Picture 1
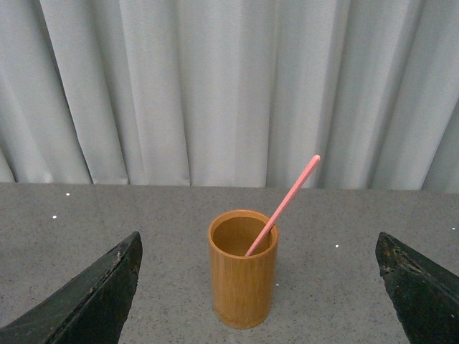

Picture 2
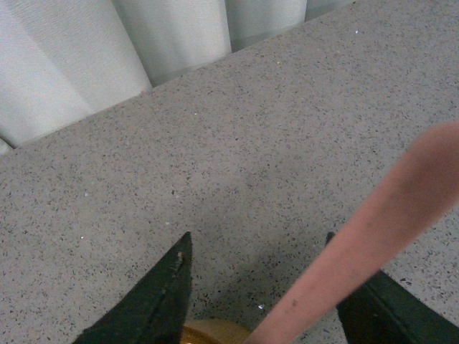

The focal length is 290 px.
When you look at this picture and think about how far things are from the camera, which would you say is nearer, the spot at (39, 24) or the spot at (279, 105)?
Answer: spot at (39, 24)
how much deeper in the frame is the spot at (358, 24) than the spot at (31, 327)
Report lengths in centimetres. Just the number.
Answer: 11.4
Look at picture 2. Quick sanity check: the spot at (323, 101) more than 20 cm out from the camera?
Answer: yes
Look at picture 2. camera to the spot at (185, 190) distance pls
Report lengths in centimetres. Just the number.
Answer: 26.2
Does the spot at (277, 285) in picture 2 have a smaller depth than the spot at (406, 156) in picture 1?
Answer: yes
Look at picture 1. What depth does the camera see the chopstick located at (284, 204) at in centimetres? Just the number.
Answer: 32.1
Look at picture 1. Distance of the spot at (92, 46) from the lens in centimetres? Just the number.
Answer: 50.1
